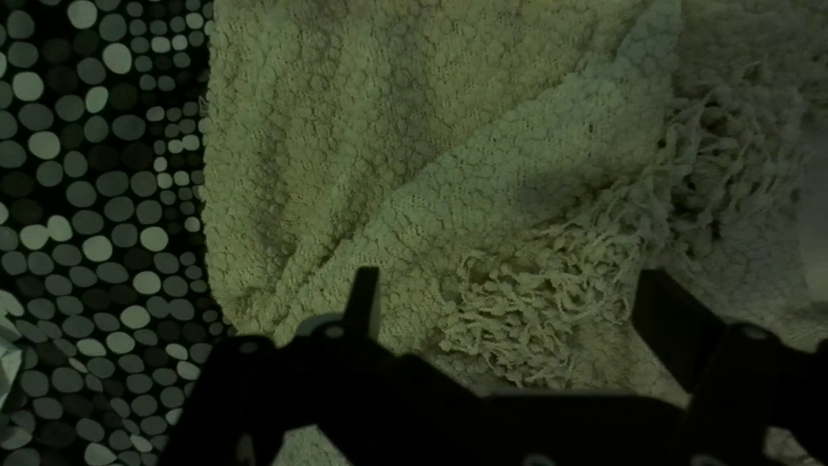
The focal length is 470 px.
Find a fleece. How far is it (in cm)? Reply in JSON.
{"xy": [515, 149], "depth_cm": 32.3}
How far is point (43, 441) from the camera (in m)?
0.479
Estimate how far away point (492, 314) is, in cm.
36.7
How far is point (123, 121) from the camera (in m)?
0.384
